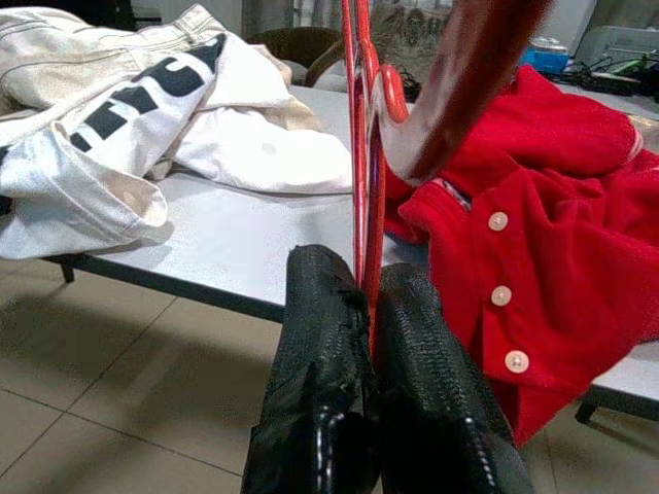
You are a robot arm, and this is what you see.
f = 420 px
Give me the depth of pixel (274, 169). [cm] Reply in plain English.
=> Seen from the camera, pixel (274, 169) lies at a depth of 40.5 cm.
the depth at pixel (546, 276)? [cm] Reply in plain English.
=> The distance between the lens and pixel (546, 276) is 21.6 cm.
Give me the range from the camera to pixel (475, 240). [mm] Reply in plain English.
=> The depth of pixel (475, 240) is 245 mm.
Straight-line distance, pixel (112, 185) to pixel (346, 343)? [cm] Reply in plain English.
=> Between pixel (112, 185) and pixel (346, 343), the distance is 25.5 cm.
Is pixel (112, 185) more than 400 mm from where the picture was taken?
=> No.
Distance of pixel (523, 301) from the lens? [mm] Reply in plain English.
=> The estimated depth of pixel (523, 301) from the camera is 220 mm.
